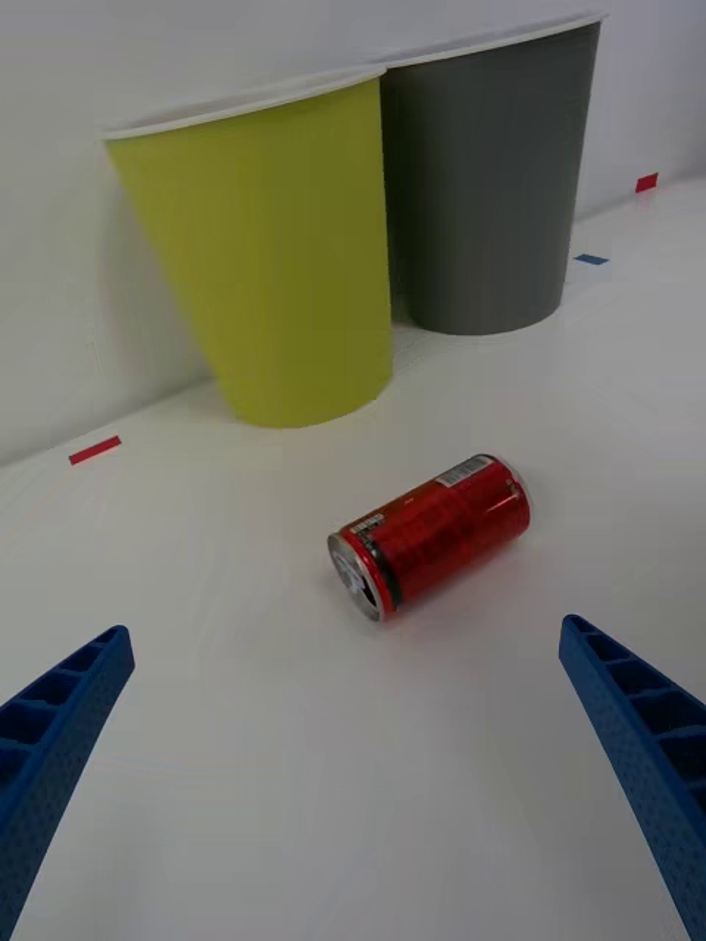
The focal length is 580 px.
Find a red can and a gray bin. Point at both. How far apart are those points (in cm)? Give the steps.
Red can: at (386, 560), depth ~ 28.2 cm
Gray bin: at (481, 168), depth ~ 45.5 cm
Gap across the image ~ 29.8 cm
Depth gap = 45.5 - 28.2 = 17.3 cm
Total distance = sqrt(gap across the image**2 + depth gap**2) = sqrt(29.8**2 + 17.3**2) = 34.5 cm
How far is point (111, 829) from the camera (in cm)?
24.5
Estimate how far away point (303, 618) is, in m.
0.32
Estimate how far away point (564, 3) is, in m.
0.61
